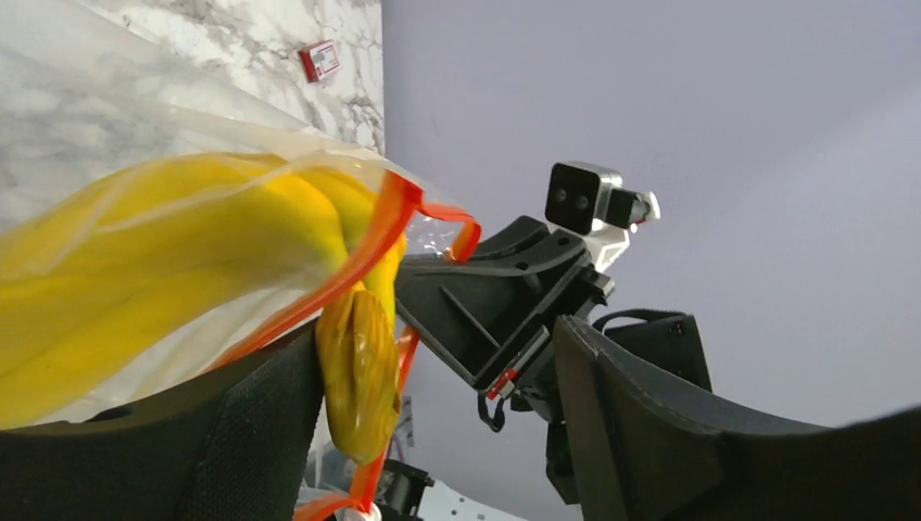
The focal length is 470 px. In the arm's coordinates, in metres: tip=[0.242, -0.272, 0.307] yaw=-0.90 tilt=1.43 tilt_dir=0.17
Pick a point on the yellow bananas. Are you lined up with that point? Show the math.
Yellow bananas: pixel (196, 271)
Where the gripper would land if lowered straight down: left of the image
Gap right in the image ≈ -0.025 m, after correcting for the viewing angle (in raw pixels, the point is right of the landing spot)
Gap up in the image ≈ 0.017 m
Image right, in the arm's axes = (cos(yaw), sin(yaw)) = (cos(-0.90), sin(-0.90)) = (0.622, -0.783)
Image up, in the arm's axes = (-sin(yaw), cos(yaw)) = (0.783, 0.622)
Move = gap right * image right + gap up * image up = -0.025 * (0.622, -0.783) + 0.017 * (0.783, 0.622) = (-0.002, 0.030) m
Goal = tip + move = (0.242, -0.272) + (-0.002, 0.030) = (0.240, -0.242) m
Length of the move = sqrt((-0.002)^2 + 0.030^2) = 0.030 m
Lined up (within 0.02 m)? 0.030 >= 0.02, so no
